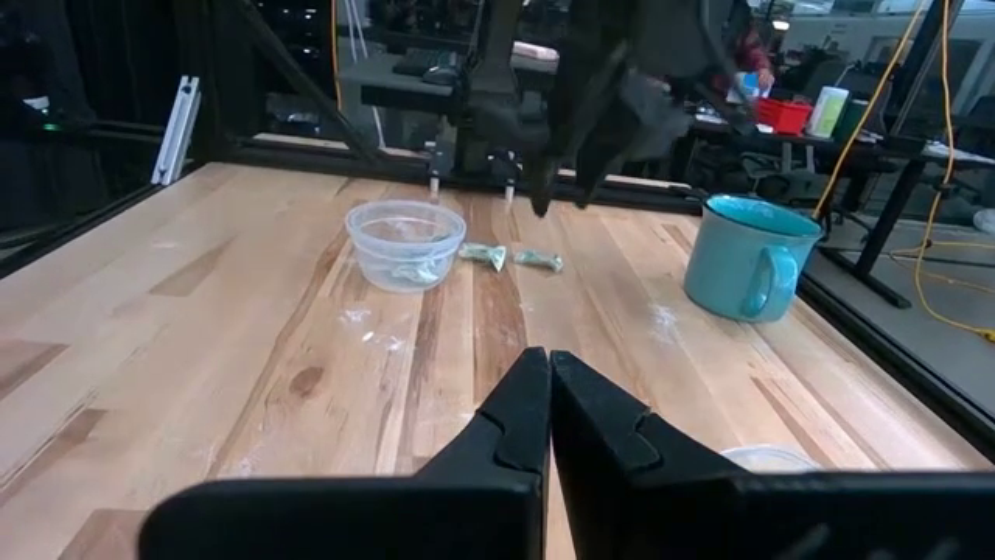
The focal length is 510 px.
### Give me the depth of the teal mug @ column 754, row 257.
~17.7 in

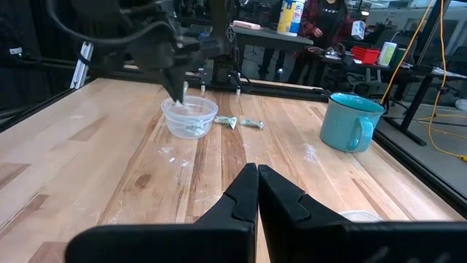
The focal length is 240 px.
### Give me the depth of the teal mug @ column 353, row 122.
~17.7 in

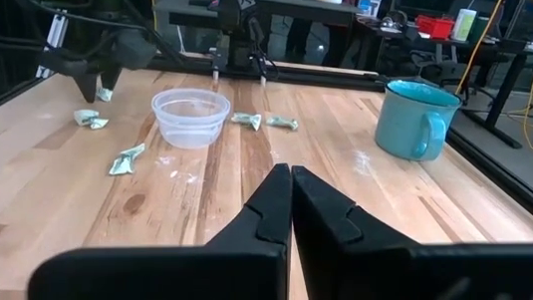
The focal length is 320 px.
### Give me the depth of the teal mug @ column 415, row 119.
~18.0 in

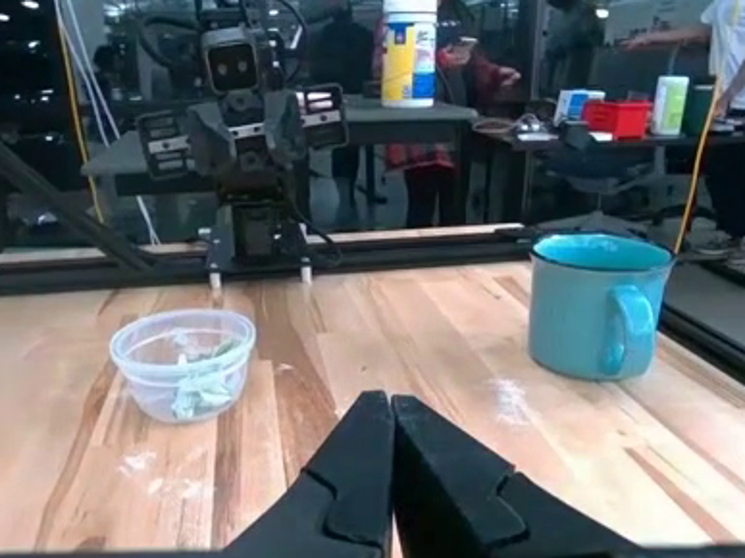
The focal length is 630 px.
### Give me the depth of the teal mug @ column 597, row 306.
~18.4 in

